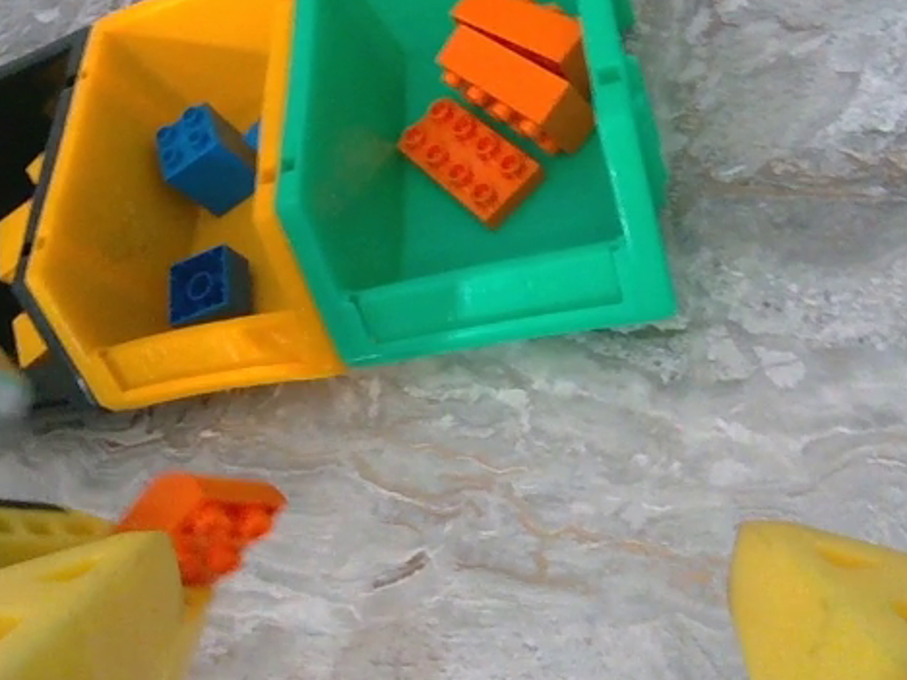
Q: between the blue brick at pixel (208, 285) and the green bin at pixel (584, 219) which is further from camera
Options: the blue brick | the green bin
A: the blue brick
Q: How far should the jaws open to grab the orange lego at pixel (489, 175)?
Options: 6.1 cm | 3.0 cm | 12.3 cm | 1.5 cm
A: 3.0 cm
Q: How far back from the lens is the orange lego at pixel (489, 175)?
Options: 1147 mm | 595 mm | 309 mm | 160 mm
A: 309 mm
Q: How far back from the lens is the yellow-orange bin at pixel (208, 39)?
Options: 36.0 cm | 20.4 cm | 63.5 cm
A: 36.0 cm
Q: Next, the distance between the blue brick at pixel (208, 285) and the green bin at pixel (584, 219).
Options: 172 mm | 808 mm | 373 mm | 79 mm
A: 172 mm
